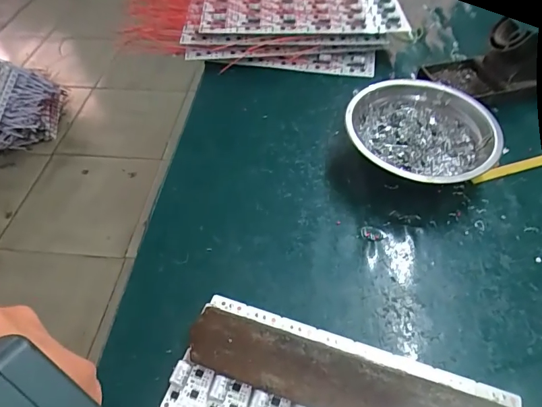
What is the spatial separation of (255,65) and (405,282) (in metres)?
0.29

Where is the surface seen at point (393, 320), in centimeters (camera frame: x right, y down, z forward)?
(8.3, 8.0, 27.4)

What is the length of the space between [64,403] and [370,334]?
19.0cm

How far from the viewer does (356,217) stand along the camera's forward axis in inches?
12.81

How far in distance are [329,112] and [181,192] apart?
16.9 centimetres

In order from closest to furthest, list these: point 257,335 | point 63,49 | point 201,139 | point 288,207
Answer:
point 257,335
point 288,207
point 201,139
point 63,49

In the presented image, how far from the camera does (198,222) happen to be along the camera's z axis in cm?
32.4

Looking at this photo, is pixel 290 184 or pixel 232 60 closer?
pixel 290 184

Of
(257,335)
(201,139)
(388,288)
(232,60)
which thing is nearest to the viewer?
(257,335)

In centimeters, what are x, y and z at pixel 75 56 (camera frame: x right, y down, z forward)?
(-104.7, -78.7, 216.2)

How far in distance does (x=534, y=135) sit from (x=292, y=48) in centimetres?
25.3

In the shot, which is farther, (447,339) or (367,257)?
(367,257)

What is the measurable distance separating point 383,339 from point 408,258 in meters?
0.07

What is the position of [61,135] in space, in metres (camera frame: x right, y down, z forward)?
(-0.804, -0.259, 1.542)

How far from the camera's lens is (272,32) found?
43.3cm

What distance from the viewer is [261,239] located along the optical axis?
1.030 feet

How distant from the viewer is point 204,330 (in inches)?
9.81

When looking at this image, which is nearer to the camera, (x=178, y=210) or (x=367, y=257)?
(x=367, y=257)

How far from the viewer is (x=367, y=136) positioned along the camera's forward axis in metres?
0.37

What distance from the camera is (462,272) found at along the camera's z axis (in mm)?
295

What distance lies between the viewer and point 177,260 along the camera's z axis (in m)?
0.31

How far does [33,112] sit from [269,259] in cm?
154.4

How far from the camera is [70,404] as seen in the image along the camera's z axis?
13.8 centimetres
